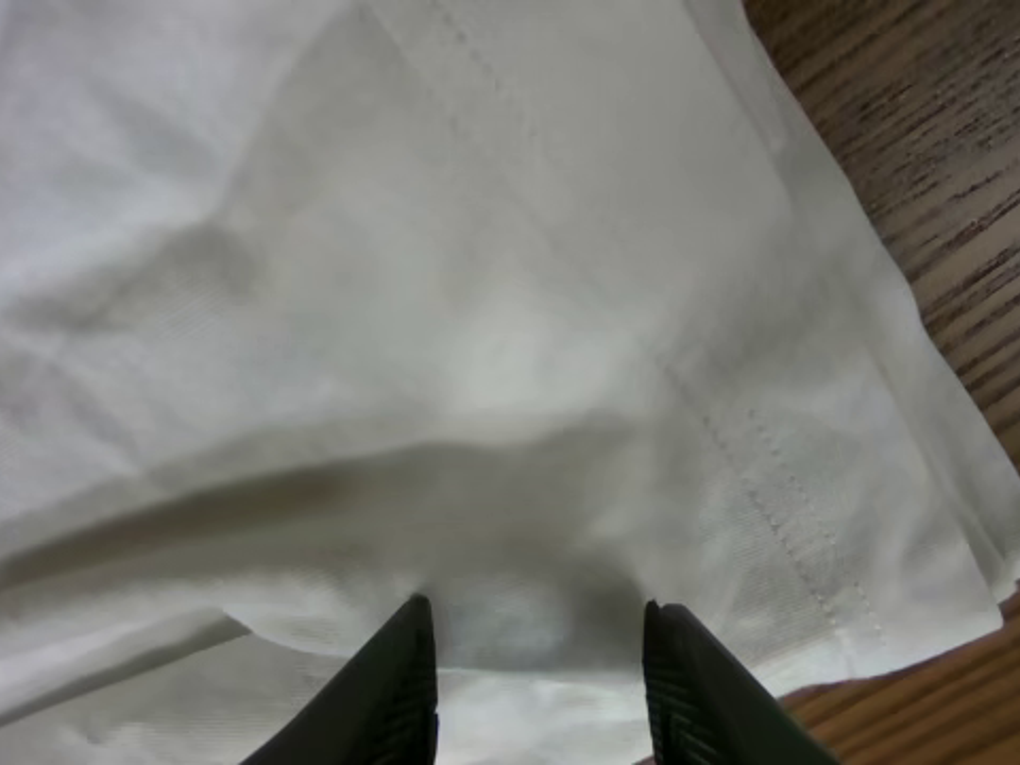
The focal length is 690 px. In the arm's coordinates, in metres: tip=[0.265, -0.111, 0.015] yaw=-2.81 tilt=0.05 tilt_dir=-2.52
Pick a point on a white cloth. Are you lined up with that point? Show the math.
White cloth: pixel (400, 300)
Spot straight below the gripper: (549, 514)
Gap right in the image ≈ -0.022 m
Gap up in the image ≈ 0.039 m
Image right, in the arm's axes = (cos(yaw), sin(yaw)) = (cos(-2.81), sin(-2.81)) = (-0.946, -0.326)
Image up, in the arm's axes = (-sin(yaw), cos(yaw)) = (0.326, -0.946)
Move = gap right × image right + gap up × image up = -0.022 × (-0.946, -0.326) + 0.039 × (0.326, -0.946) = (0.034, -0.030) m
Target = tip + move = (0.265, -0.111) + (0.034, -0.030) = (0.299, -0.141) m
Length of the move = √(0.034² + (-0.030)²) = 0.045 m
Lined up (within 0.02 m)? 0.045 ≥ 0.02, so no
